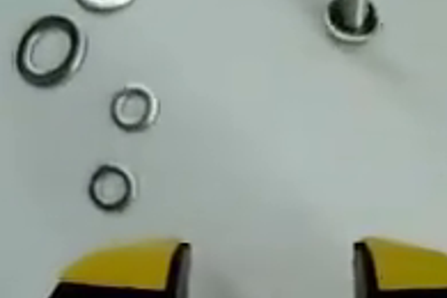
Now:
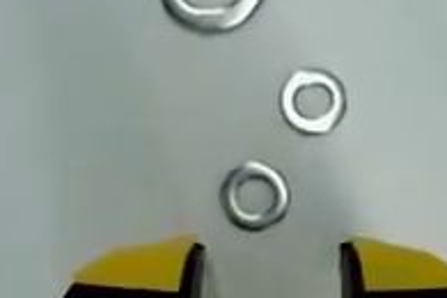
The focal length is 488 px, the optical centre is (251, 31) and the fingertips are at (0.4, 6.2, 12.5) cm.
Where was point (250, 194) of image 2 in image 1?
[108, 186]
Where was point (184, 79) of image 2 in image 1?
[43, 123]
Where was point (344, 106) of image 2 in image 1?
[159, 104]
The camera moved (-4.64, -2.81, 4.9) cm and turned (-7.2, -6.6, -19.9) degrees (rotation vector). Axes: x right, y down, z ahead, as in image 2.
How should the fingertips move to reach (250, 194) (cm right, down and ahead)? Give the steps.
Match in image 1: (108, 186)
Lens distortion: noticeable, but triangulation still works here
Without the rotation = (108, 186) rotated by (7.2, 6.6, 19.9) degrees = (138, 73)
Disparity in y = 73 - 194 = -121 px
Pixels from centre = 73 - 31 = 42 px
Depth = (focal length * move down - pixels from centre * move ahead) / disparity = (488 * (-2.81) - 42 * 4.9) / (-121) = (-1371.28 - 205.8) / (-121) = -1577.08 / (-121) = 13.0 cm
Right of the camera ≈ 0.0 cm
Down from the camera ≈ 4.6 cm
Offset = (right, down, depth) - fingertips = (0.0, 4.6, 13.0) - (0.4, 6.2, 12.5) = (-0.4, -1.6, 0.5) cm
Between the fingers? maybe
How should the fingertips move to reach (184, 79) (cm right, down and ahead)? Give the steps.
Match in image 1: (43, 123)
Lens distortion: too large to triangulate
Estimated depth ≈ 14.9 cm
Right of the camera = (x - centre x) * depth / focal length = (184 - 251) * 14.9 / 488 = -2.0 cm
Down from the camera = (y - centre y) * depth / focal length = (79 - 31) * 14.9 / 488 = 1.5 cm
Offset = (right, down, depth) - fingertips = (-2.0, 1.5, 14.9) - (0.4, 6.2, 12.5) = (-2.4, -4.7, 2.4) cm
Between the fingers? no
